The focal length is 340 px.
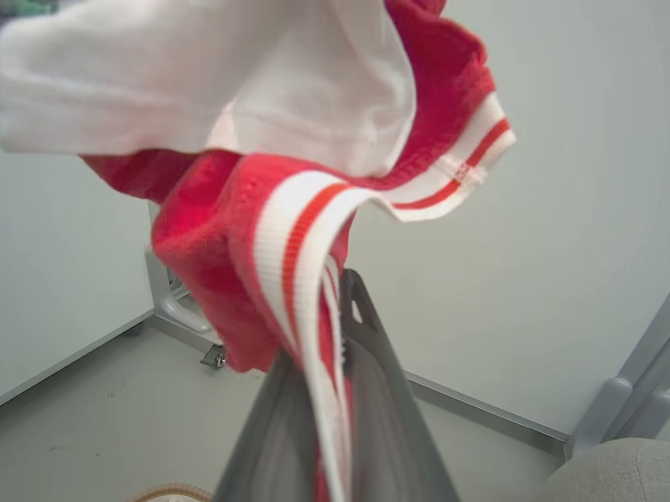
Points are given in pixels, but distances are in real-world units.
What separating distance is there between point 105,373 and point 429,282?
0.76 metres

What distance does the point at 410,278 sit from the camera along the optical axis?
0.69m

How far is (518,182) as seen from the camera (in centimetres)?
56.1

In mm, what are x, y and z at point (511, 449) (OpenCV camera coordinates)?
(377, 424, 699)

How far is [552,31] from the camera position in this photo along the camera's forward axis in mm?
485

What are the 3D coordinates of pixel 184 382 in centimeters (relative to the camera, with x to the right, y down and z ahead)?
(-34.9, 30.5, 75.8)

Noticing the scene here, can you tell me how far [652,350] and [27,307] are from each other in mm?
1071

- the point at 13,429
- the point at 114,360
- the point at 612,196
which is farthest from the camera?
the point at 114,360

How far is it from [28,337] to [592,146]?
0.99 m

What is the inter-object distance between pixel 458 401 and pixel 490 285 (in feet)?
1.00

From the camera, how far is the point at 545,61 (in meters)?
0.50

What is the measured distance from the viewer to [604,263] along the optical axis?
0.54 metres

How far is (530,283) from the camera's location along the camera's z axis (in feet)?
1.96

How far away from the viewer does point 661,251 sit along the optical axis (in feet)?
1.66

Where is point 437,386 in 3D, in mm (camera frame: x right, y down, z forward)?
(228, 300, 738)

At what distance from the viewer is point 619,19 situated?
452mm

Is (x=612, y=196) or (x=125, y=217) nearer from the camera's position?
(x=612, y=196)

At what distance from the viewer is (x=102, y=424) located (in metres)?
0.63

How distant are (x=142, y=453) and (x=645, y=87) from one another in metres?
0.98

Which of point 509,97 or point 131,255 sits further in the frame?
point 131,255

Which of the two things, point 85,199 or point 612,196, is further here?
point 85,199

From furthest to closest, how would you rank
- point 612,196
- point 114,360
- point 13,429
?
point 114,360, point 13,429, point 612,196

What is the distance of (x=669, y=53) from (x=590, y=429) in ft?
1.99
